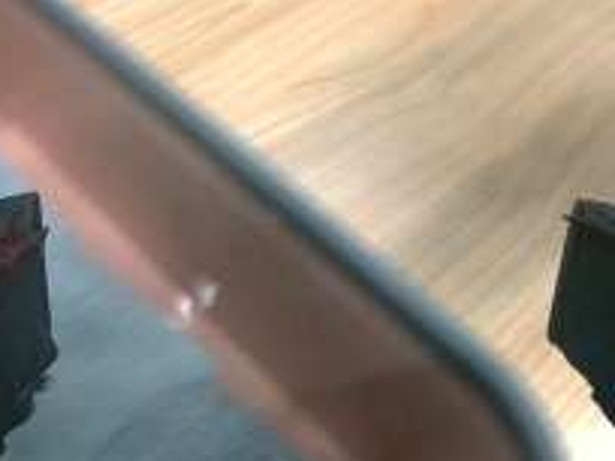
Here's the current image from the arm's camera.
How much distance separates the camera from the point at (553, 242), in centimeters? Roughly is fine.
27 centimeters
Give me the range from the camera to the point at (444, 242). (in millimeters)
262 millimeters
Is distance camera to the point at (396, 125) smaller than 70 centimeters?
Yes
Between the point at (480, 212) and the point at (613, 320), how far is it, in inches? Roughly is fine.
8 inches
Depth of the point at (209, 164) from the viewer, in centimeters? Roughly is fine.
17 centimeters
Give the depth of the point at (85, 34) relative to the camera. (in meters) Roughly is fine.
0.18 meters
